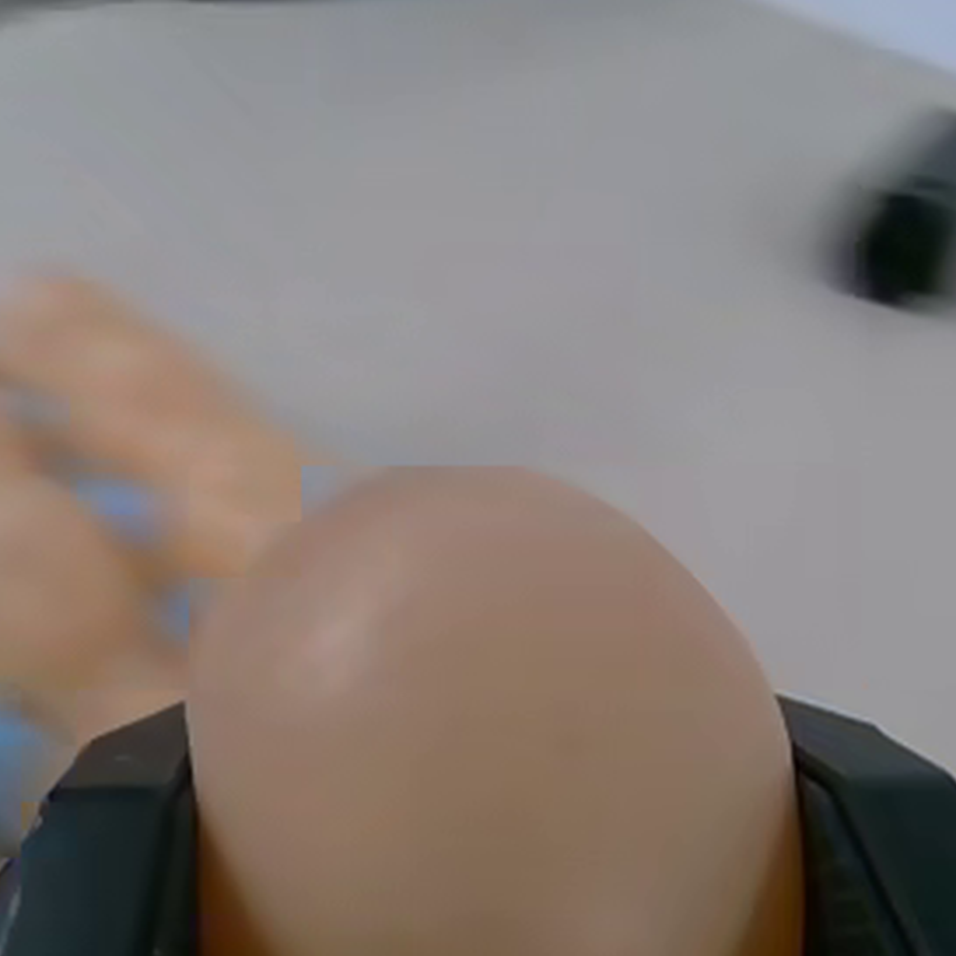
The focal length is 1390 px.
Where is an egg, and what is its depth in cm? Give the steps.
Location: (502, 870)
Opposite edges: (200, 869), (797, 831)
Apparent size = √((797 − 200)² + (869 − 831)²) = 598 px
Actual size ≈ 3.4 cm
Distance = focal length × actual size ÷ apparent size = 1390 × 3.4 ÷ 598 = 7.9 cm
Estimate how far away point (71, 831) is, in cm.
7.3
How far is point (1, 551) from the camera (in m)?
0.223
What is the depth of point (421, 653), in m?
0.076
